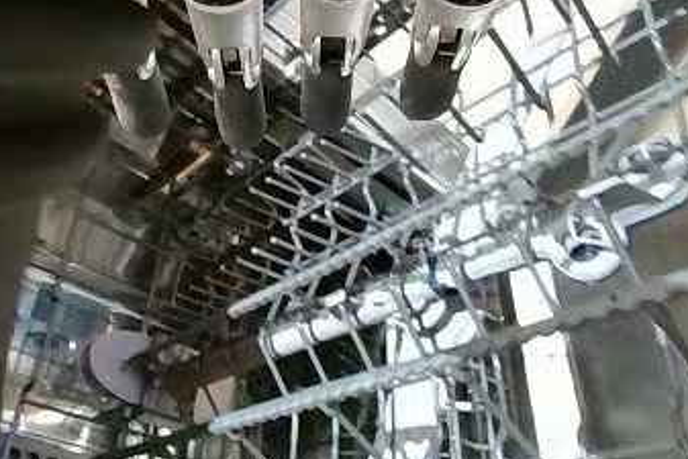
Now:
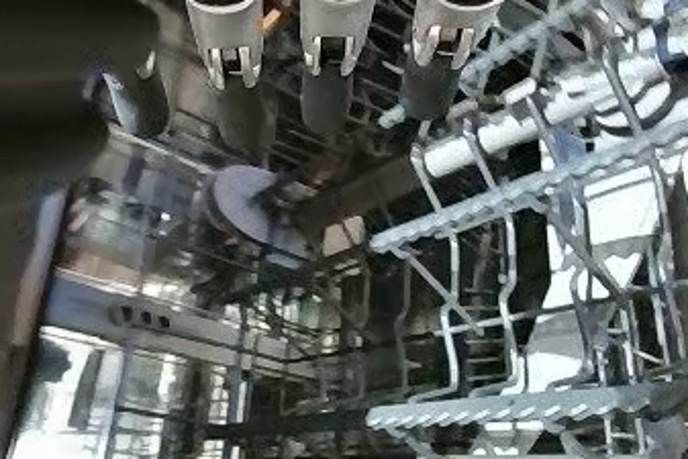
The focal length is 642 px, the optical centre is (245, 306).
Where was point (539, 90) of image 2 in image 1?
[349, 299]
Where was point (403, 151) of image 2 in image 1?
[253, 332]
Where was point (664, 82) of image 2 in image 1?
[440, 301]
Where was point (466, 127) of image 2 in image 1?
[299, 320]
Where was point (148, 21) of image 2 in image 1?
on the gripper
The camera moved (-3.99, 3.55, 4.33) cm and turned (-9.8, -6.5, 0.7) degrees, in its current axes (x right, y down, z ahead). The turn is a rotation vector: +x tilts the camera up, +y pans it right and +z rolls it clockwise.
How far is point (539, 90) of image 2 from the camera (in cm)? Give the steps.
Match in image 1: (349, 299)
Lens distortion: small
Without the rotation = (349, 299) rotated by (9.8, 6.5, -0.7) degrees = (427, 184)
Shift in x = 427 - 539 = -112 px
Pixels from centre = 427 - 245 = 182 px
Depth = (focal length * move right - pixels from centre * move ahead) / shift = (642 * (-3.99) - 182 * 4.33) / (-112) = (-2561.58 - 788.06) / (-112) = -3349.64 / (-112) = 29.9 cm
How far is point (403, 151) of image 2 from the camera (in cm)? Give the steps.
Match in image 1: (253, 332)
Lens distortion: small
Without the rotation = (253, 332) rotated by (9.8, 6.5, -0.7) degrees = (326, 221)
Shift in x = 326 - 403 = -77 px
Pixels from centre = 326 - 245 = 81 px
Depth = (focal length * move right - pixels from centre * move ahead) / shift = (642 * (-3.99) - 81 * 4.33) / (-77) = (-2561.58 - 350.73) / (-77) = -2912.31 / (-77) = 37.8 cm
